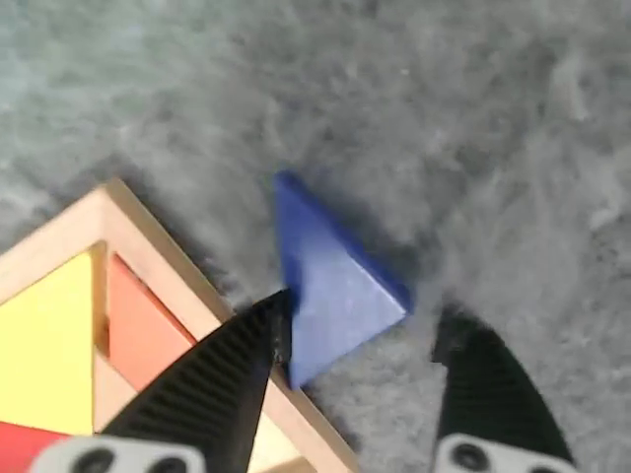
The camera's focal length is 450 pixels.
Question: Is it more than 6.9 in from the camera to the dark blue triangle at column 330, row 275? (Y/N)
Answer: N

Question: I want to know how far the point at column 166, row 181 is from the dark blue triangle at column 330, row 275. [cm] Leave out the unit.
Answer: 5.1

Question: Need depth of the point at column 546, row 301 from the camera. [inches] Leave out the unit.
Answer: 5.0

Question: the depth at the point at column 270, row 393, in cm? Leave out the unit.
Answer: 13.6

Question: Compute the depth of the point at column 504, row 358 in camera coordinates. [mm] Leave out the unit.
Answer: 101

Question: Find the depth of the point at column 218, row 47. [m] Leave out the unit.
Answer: 0.104

